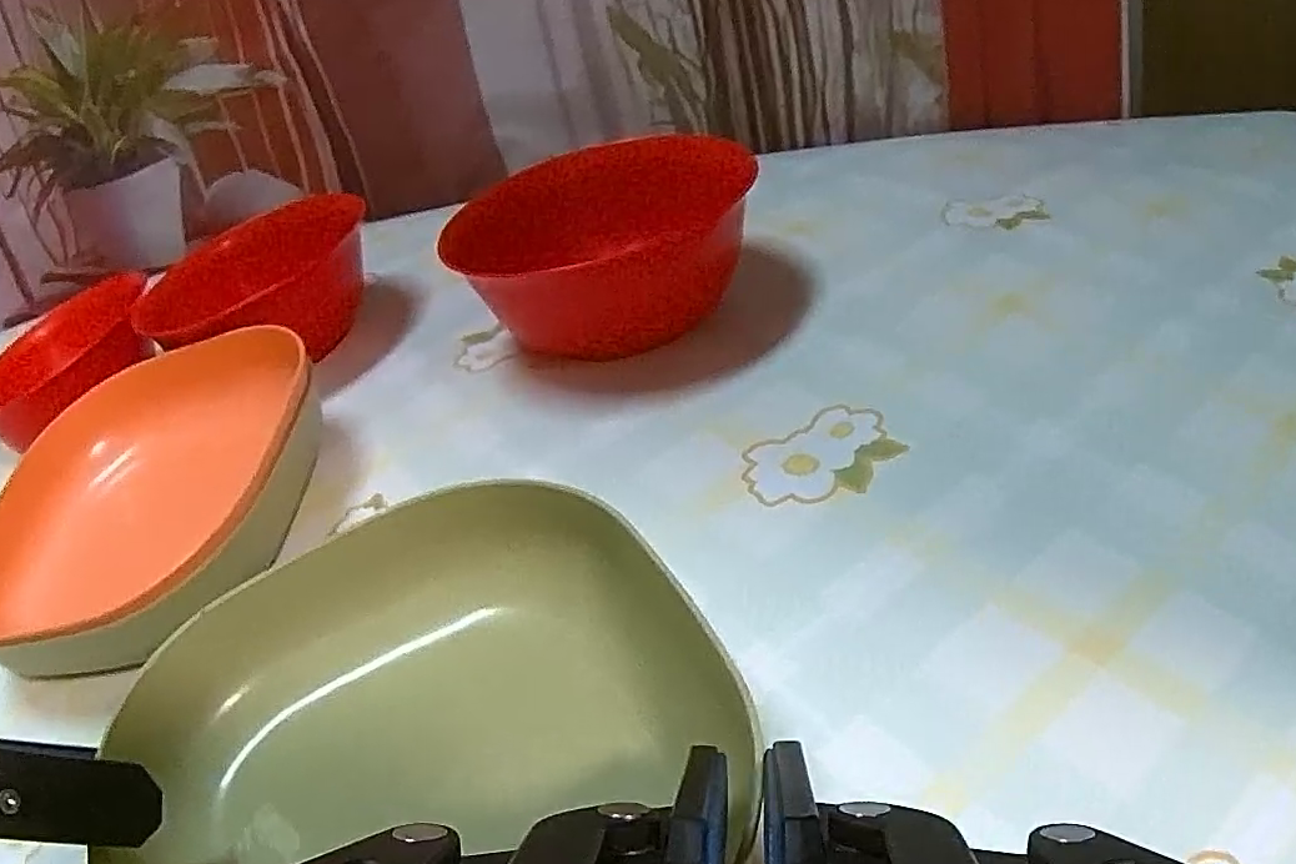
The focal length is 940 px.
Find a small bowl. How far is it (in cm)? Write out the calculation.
Location: (573, 296)
Edges: (471, 284), (742, 220)
Size in the image = √((742 - 471)² + (284 - 220)²) = 278 px
Real size ≈ 9.7 cm
Depth = focal length · real size / size in the image = 940 · 9.7 / 278 = 32.8 cm
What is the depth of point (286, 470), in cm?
28.2
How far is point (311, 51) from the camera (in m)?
0.522
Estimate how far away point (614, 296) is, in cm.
30.7
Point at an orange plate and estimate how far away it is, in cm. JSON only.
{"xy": [150, 471], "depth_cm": 32.8}
